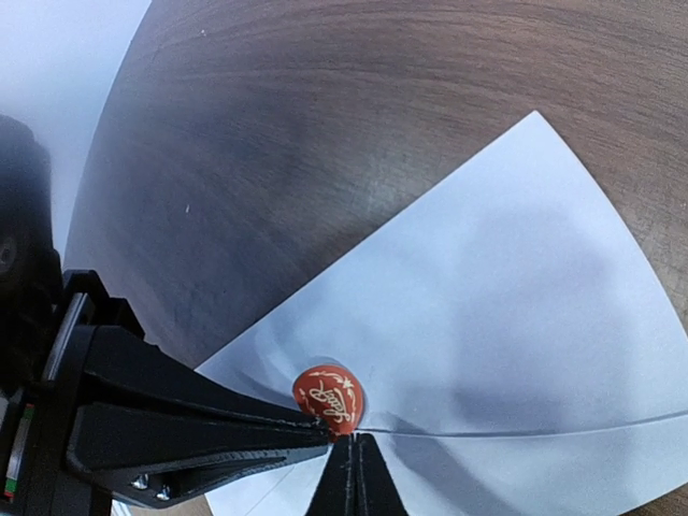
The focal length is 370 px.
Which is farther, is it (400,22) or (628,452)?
(400,22)

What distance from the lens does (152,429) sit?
82mm

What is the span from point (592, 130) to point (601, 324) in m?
0.05

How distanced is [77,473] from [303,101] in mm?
158

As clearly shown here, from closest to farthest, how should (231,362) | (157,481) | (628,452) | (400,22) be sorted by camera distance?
1. (628,452)
2. (157,481)
3. (400,22)
4. (231,362)

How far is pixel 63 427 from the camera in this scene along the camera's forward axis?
69 mm

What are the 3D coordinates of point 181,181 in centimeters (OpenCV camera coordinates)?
(-10.3, -4.6, 20.4)

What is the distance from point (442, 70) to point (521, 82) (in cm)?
2.8

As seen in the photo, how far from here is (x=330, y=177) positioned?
0.13 meters

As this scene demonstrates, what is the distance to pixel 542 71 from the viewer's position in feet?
0.29

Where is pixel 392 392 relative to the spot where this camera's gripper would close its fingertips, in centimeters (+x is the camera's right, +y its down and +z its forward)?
(1.2, -1.2, 1.5)

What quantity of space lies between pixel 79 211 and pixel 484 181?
498 mm

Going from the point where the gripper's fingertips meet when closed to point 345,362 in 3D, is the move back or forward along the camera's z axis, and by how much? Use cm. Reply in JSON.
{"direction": "forward", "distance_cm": 2.6}

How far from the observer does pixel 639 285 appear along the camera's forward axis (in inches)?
2.78

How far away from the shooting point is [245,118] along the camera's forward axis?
0.17 meters

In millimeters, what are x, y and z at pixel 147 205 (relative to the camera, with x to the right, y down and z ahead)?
(-144, -36, 232)

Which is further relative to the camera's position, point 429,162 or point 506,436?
point 429,162

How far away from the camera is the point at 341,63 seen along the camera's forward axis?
137 millimetres

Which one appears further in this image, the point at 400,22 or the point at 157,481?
the point at 400,22

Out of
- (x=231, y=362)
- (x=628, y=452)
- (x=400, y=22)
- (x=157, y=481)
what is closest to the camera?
(x=628, y=452)

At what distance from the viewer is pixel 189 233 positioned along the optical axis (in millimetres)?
189

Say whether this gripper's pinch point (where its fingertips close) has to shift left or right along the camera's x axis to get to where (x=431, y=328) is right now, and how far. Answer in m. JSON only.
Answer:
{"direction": "right", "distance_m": 0.022}

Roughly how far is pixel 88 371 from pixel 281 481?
0.294ft

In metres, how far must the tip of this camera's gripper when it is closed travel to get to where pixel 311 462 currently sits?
0.04

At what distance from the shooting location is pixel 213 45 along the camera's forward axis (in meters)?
0.21

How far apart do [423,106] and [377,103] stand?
1.9 cm

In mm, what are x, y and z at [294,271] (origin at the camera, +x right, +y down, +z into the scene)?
(-21, 6, 138)
